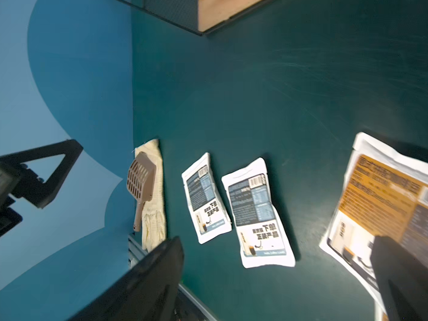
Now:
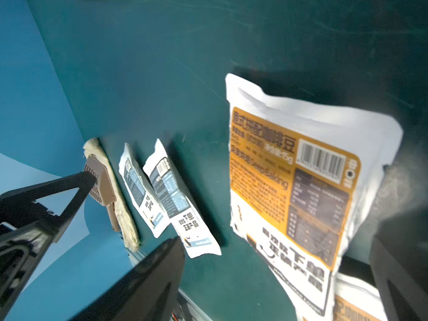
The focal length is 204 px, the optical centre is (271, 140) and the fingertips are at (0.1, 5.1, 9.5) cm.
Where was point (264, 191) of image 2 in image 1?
[382, 215]
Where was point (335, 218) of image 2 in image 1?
out of view
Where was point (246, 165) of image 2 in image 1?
[365, 195]
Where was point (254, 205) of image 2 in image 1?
[365, 224]
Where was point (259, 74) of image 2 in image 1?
[387, 139]
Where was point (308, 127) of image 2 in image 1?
out of view
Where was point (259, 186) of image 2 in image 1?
[376, 211]
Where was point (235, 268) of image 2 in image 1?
[303, 280]
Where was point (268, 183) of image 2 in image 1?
[387, 210]
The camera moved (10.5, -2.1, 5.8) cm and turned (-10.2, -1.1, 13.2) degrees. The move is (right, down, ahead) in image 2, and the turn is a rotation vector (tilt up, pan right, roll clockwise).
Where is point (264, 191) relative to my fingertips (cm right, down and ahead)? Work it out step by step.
In image 1: (382, 215)
Lens distortion: small
Without the rotation = (382, 215) rotated by (10.2, 1.1, -13.2) degrees = (393, 150)
Shift in x = 393 - 264 = 129 px
Pixels from centre = 393 - 271 = 122 px
Depth = (focal length * move right - pixels from centre * move ahead) / shift = (204 * 10.5 - 122 * 5.8) / 129 = (2142 - 707.6) / 129 = 1434.4 / 129 = 11.1 cm
Right of the camera: about -0.3 cm
Down from the camera: about 2.6 cm
From the fingertips = (right, down, depth) - fingertips = (-0.3, 2.6, 11.1) - (0.1, 5.1, 9.5) = (-0.4, -2.5, 1.6) cm
Between the fingers? no
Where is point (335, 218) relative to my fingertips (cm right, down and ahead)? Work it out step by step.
In image 1: out of view, so can't triangulate
Depth by eye: about 9.5 cm
Right of the camera: about 3.0 cm
Down from the camera: about 3.4 cm
From the fingertips = (right, down, depth) - fingertips = (3.0, 3.4, 9.5) - (0.1, 5.1, 9.5) = (2.9, -1.7, 0.0) cm
Between the fingers? maybe
